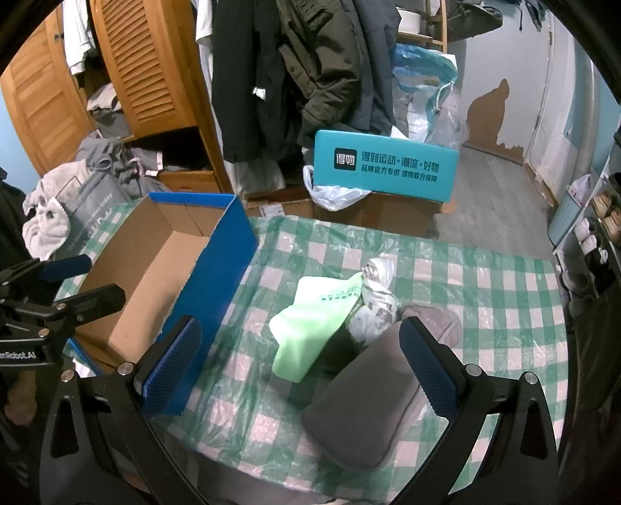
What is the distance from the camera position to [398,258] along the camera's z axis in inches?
14.26

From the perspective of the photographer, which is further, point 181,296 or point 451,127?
point 451,127

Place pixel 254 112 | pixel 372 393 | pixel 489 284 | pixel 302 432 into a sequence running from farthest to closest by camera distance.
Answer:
pixel 254 112, pixel 489 284, pixel 302 432, pixel 372 393

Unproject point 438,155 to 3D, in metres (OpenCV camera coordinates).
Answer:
(0.316, -0.219, 0.453)

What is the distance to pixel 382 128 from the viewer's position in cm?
48.2

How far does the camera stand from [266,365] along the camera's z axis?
0.286 meters

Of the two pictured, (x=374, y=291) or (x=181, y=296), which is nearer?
(x=181, y=296)

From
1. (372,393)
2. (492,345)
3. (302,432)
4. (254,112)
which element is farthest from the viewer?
(254,112)

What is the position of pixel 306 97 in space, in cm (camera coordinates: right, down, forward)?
(1.4, -40.3, 53.8)

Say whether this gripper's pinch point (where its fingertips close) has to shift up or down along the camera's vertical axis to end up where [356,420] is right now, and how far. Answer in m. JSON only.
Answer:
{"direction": "down", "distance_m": 0.128}

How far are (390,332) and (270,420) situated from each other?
182 mm

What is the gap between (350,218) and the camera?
65.5 cm

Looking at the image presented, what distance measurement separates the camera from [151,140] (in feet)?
3.019

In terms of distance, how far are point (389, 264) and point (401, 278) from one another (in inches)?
2.74

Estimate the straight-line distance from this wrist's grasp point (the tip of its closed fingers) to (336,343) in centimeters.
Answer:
18.1

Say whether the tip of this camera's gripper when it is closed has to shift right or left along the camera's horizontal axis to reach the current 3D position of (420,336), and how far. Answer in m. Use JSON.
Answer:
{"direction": "right", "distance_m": 0.048}

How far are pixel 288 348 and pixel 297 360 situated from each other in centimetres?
2.0

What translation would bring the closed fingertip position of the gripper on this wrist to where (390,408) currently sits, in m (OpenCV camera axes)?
(0.088, 0.118, 0.058)

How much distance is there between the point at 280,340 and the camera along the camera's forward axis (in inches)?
12.08

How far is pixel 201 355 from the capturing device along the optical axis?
0.930 feet

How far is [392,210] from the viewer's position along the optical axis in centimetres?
59.2

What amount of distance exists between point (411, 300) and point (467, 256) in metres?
0.134

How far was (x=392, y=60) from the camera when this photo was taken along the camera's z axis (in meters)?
0.386

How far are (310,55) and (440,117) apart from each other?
0.368 metres

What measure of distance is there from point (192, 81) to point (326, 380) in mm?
881

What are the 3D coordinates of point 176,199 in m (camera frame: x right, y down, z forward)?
(-0.216, -0.091, 0.371)

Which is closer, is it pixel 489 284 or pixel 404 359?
pixel 404 359
